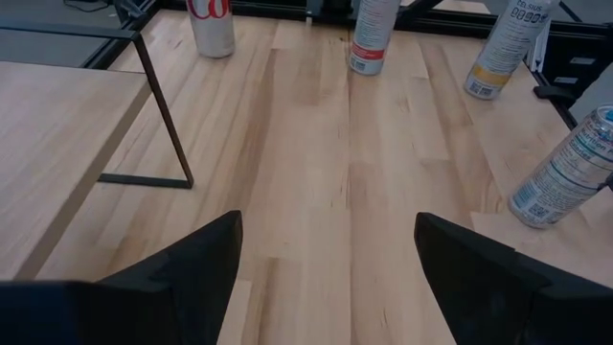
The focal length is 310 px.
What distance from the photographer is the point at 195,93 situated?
466 millimetres

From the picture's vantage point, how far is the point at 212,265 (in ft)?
0.255

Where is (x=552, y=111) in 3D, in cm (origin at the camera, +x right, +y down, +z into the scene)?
(39.1, -10.3, 49.3)

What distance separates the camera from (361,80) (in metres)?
0.513

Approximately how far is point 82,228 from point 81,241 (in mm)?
16

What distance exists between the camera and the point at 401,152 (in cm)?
41.2

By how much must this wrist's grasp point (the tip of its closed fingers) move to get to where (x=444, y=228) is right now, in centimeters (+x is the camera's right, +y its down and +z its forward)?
(3.0, -0.4, -1.9)

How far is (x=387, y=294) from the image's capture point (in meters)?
0.293

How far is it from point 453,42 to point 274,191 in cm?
50.5

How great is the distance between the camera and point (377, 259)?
0.315m

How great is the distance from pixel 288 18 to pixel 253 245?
507mm

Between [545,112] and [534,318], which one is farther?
[545,112]

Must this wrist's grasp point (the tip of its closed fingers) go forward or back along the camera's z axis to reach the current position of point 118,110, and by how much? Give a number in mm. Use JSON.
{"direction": "forward", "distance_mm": 105}

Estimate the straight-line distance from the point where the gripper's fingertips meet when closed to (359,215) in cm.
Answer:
24.3

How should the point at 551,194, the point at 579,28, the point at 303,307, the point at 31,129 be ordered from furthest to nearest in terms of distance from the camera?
the point at 579,28 → the point at 551,194 → the point at 303,307 → the point at 31,129

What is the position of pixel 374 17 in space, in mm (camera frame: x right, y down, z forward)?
(95, -228, 446)

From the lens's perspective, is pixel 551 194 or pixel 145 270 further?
pixel 551 194

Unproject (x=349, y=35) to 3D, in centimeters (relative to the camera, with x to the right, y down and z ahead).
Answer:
(7.9, -27.3, 60.3)

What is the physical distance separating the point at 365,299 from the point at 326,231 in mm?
78

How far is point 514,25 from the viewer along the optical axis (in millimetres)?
409

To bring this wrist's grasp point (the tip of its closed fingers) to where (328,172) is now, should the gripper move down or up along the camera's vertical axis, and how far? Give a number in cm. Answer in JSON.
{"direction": "up", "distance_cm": 2.4}

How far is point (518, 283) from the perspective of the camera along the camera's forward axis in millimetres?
63

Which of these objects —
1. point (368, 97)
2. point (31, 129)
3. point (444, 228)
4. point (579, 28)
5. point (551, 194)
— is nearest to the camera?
point (444, 228)

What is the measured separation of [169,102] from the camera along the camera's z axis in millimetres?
449

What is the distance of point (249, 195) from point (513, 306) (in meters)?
0.311

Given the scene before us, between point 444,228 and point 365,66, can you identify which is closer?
point 444,228

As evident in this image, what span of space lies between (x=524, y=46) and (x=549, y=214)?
24.5 cm
